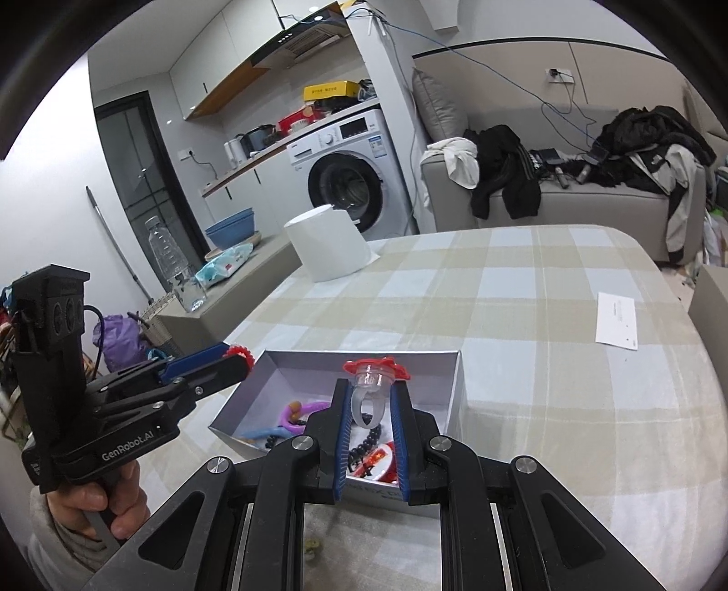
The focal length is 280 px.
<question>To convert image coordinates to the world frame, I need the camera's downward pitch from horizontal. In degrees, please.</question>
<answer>28°</answer>
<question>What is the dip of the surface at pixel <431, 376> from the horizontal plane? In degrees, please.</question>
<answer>86°</answer>
